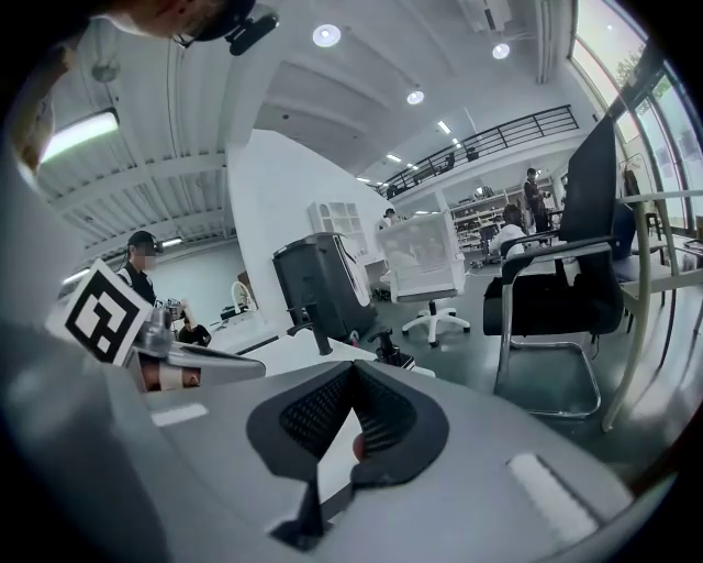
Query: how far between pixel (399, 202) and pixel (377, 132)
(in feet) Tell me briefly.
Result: The Euclidean distance from pixel (399, 202) to pixel (377, 132) measures 9.2 feet.
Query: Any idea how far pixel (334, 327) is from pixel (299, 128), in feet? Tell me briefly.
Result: The 3D distance between pixel (334, 327) and pixel (299, 128) comes to 19.8 feet.
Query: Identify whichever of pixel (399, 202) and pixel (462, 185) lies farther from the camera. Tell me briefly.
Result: Between pixel (399, 202) and pixel (462, 185), the greater distance from the camera belongs to pixel (399, 202).
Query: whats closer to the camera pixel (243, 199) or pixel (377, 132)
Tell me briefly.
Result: Looking at pixel (243, 199) and pixel (377, 132), what sits nearer the lens is pixel (243, 199).
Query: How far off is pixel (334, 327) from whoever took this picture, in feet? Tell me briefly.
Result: From the lens, pixel (334, 327) is about 4.4 feet away.
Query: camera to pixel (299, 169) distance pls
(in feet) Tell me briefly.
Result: The distance from the camera to pixel (299, 169) is 8.6 feet.
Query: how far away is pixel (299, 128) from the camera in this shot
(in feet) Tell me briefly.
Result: The camera sees pixel (299, 128) at a depth of 13.4 feet.
